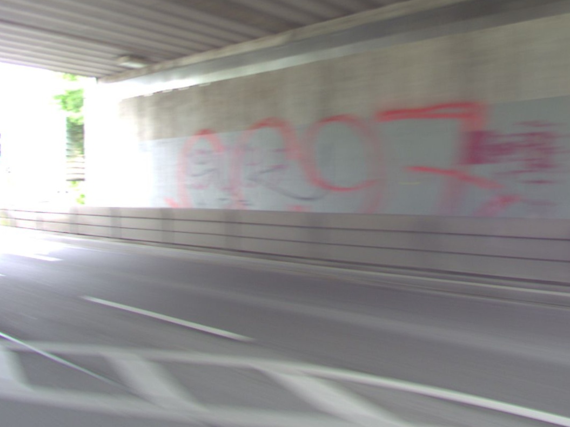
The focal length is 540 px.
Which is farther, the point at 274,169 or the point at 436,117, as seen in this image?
the point at 274,169

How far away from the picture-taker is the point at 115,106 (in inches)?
700

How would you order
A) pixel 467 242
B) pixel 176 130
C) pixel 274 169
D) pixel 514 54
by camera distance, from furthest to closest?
1. pixel 176 130
2. pixel 274 169
3. pixel 514 54
4. pixel 467 242

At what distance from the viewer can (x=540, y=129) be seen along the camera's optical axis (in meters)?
8.57

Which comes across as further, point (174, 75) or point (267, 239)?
point (174, 75)

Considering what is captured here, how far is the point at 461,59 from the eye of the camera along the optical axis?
373 inches

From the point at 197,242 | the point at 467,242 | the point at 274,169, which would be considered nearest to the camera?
the point at 467,242

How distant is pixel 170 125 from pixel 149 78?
1826 millimetres

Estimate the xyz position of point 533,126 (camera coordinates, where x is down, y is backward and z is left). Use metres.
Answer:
(-1.41, -8.63, -4.13)

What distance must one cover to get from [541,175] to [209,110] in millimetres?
8769

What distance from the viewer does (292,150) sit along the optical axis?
40.8ft

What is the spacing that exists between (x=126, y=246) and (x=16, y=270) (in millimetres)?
2541

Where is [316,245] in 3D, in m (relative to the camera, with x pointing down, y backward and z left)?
(0.51, -8.90, -0.53)

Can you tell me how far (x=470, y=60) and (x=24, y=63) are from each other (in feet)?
42.2

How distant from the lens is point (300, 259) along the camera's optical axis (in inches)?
361

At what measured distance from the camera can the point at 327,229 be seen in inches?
343

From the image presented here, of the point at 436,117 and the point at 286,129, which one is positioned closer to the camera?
the point at 436,117

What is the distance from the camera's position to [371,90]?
10841 mm

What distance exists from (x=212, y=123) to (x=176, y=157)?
1834 mm

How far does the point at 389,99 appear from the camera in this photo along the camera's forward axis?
10557 mm

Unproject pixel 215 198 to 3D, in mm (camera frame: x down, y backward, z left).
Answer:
(-408, -14387, 1818)

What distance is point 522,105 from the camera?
8740 millimetres

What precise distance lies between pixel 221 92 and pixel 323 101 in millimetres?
3506
